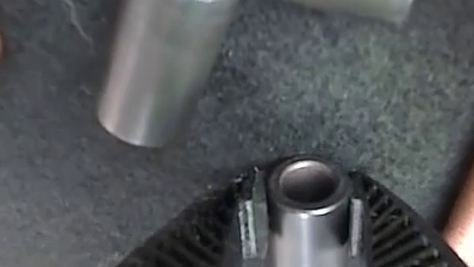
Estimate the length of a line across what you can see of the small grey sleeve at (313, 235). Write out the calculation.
Real span ≈ 1.7 cm
Endpoints: (270, 235), (348, 235)
Apparent span = 348 - 270 = 78 px
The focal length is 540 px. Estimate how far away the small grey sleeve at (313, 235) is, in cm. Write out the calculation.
Depth = focal length · real span / apparent span = 540 · 1.7 / 78 = 11.8 cm
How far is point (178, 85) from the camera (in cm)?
10.6
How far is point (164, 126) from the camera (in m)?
0.113
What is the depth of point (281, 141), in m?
0.128
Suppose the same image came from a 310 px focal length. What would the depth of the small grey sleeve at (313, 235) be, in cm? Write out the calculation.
Depth = focal length · real span / apparent span = 310 · 1.7 / 78 = 6.8 cm
